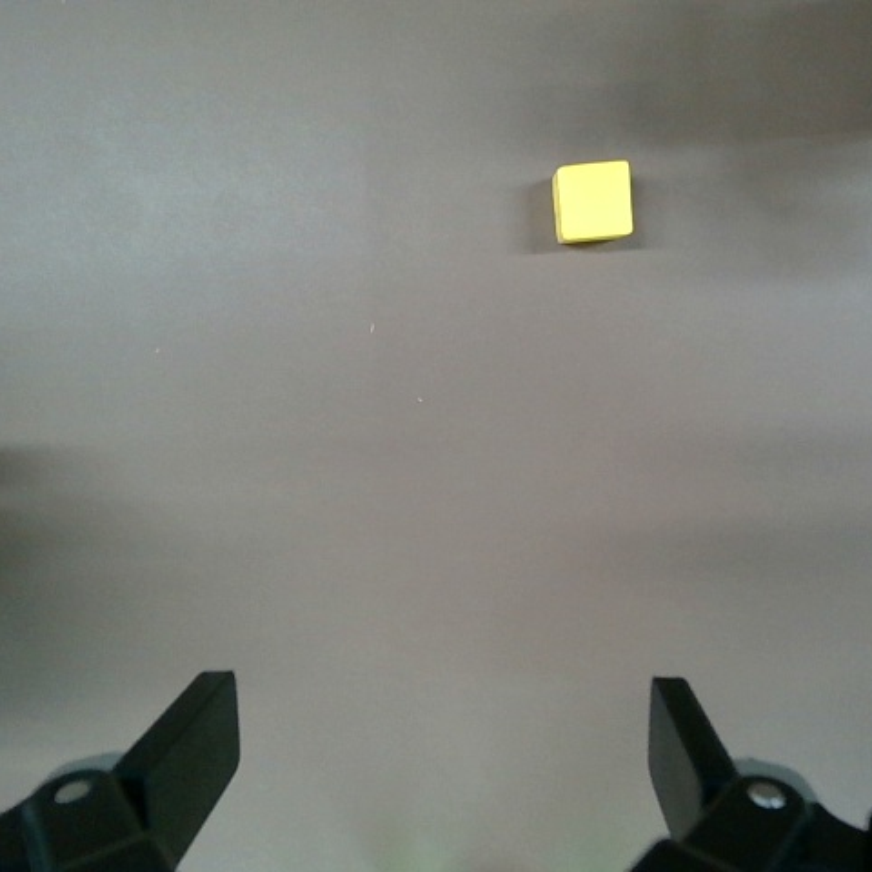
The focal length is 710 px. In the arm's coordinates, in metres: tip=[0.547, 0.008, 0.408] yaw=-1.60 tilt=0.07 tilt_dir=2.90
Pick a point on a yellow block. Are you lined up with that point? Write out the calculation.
Yellow block: at (591, 191)
Where the gripper would land: (485, 420)
Offset right in the picture: about 0.076 m
Offset up in the picture: about 0.167 m
Picture right, in the arm's axes = (cos(yaw), sin(yaw)) = (cos(-1.60), sin(-1.60)) = (-0.029, -1.000)
Picture up, in the arm's axes = (-sin(yaw), cos(yaw)) = (1.000, -0.029)
Move = offset right * picture right + offset up * picture up = 0.076 * (-0.029, -1.000) + 0.167 * (1.000, -0.029) = (0.165, -0.081) m
Goal = tip + move = (0.547, 0.008) + (0.165, -0.081) = (0.712, -0.073) m
Length of the move = sqrt(0.165^2 + (-0.081)^2) = 0.184 m
Lined up (within 0.02 m)? 0.184 >= 0.02, so no
